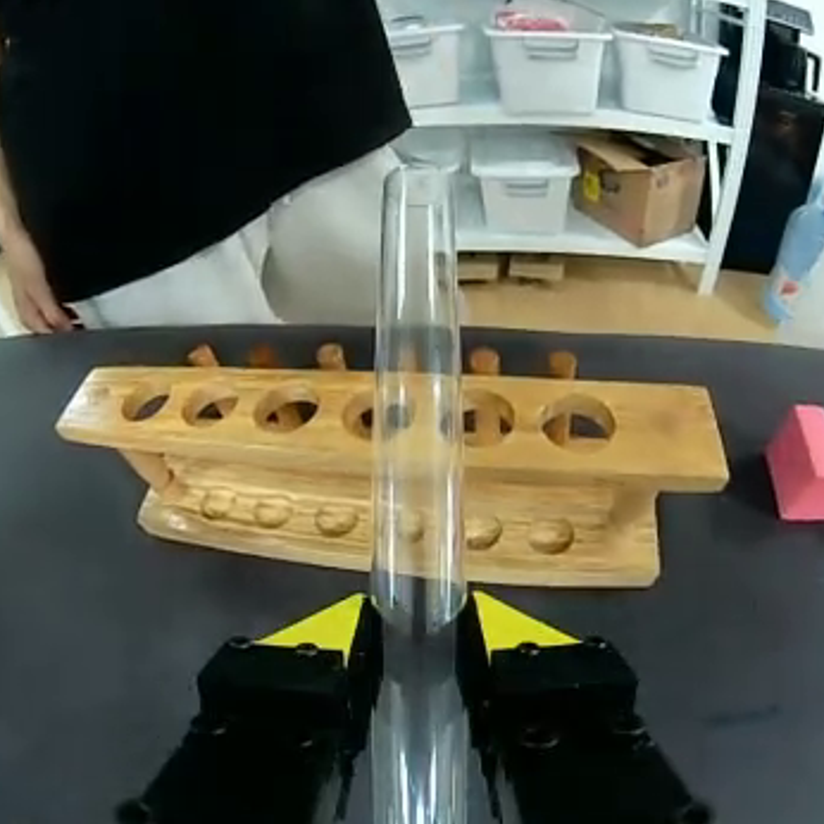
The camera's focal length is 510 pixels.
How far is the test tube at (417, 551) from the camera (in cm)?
10.2
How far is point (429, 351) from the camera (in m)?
0.104
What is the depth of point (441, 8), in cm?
124.6
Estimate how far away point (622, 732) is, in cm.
6.5
